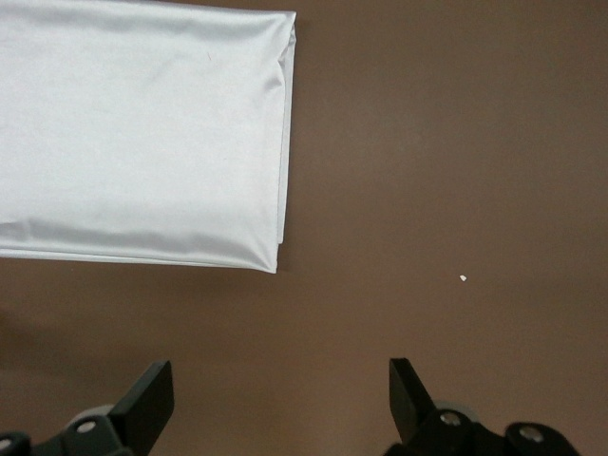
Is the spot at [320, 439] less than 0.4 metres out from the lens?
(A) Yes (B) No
(B)
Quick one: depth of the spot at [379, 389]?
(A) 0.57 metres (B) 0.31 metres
(A)
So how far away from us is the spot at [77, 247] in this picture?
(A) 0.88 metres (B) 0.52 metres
(B)
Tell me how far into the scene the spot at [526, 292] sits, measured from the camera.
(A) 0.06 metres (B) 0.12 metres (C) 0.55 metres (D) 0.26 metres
(C)
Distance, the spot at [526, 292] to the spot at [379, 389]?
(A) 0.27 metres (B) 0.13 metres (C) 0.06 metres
(A)
